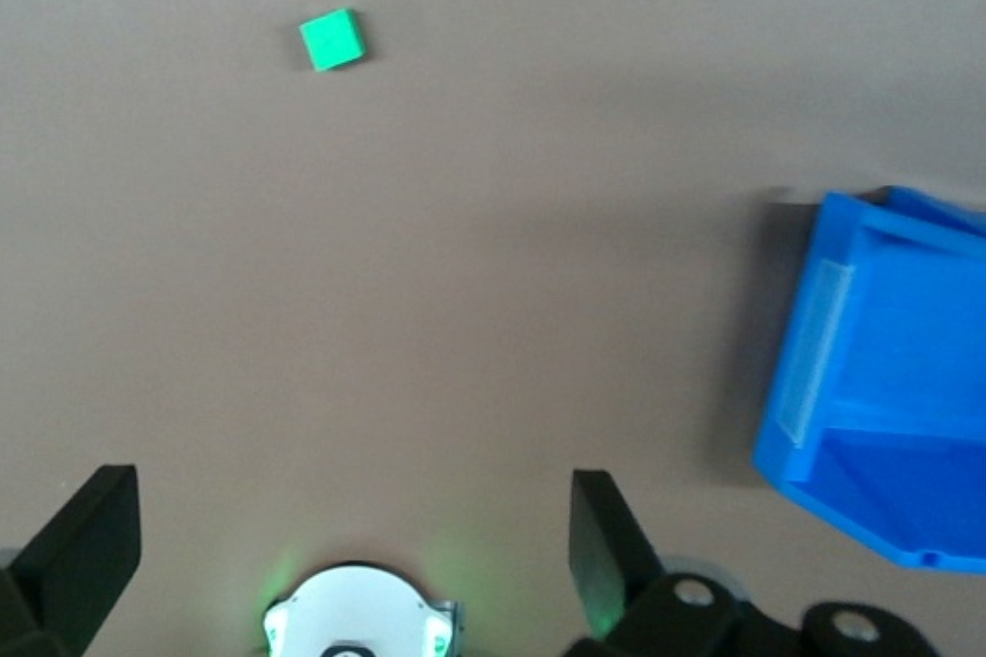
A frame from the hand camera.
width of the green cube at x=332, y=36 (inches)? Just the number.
1.6
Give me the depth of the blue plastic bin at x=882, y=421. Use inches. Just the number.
24.3
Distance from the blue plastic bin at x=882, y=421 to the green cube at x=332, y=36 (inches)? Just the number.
21.9
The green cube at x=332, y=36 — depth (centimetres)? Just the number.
53.0
